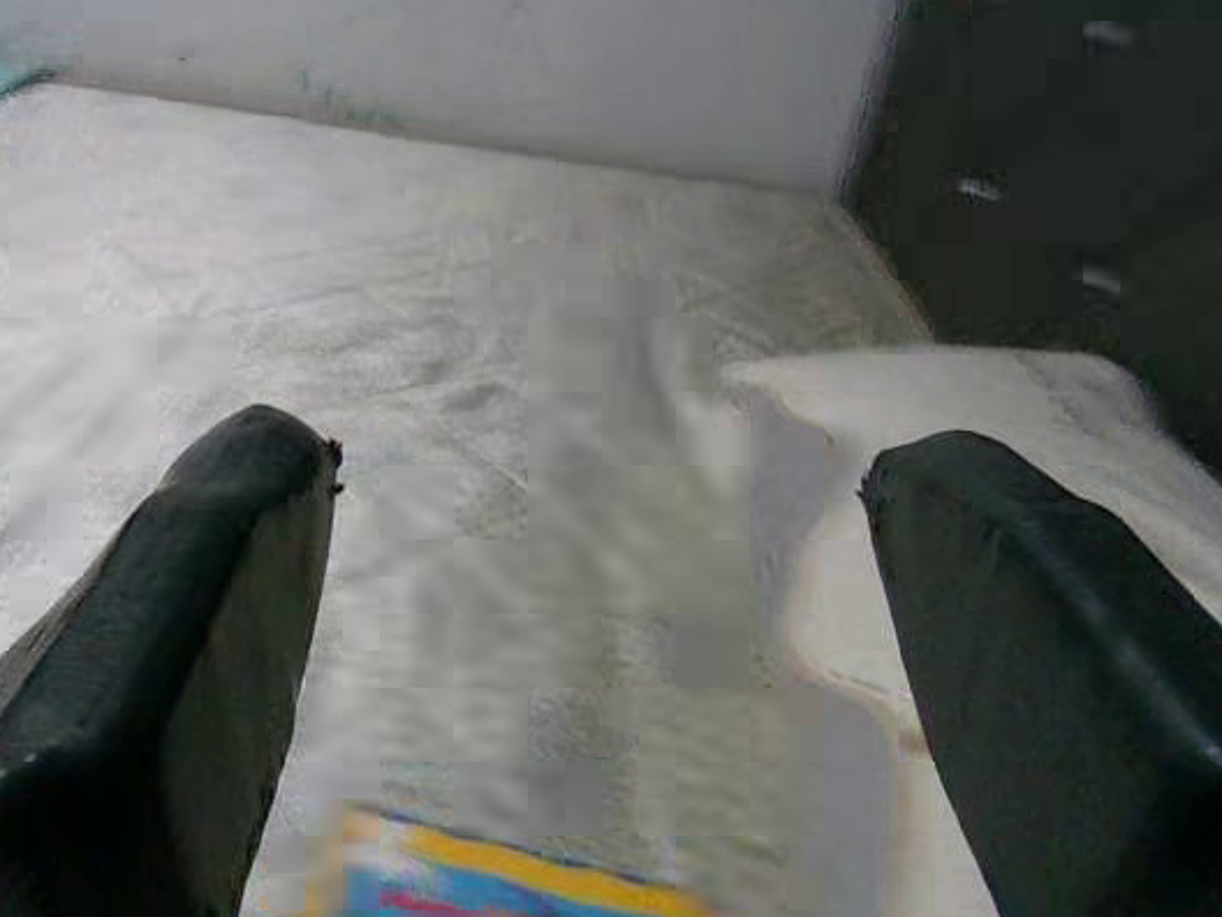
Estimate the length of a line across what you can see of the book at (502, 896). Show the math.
Real size ≈ 19.3 cm
Edge pixels: (308, 896), (690, 896)
Size in pixels = 690 − 308 = 382 px
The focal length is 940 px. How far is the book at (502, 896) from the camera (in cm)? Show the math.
Depth = focal length × real size / size in pixels = 940 × 19.3 / 382 = 47.5 cm
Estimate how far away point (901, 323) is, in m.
1.10
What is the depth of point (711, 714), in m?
0.59
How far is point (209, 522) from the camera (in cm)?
7.3
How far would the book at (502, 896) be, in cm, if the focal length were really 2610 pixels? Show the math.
Depth = focal length × real size / size in pixels = 2610 × 19.3 / 382 = 131.9 cm
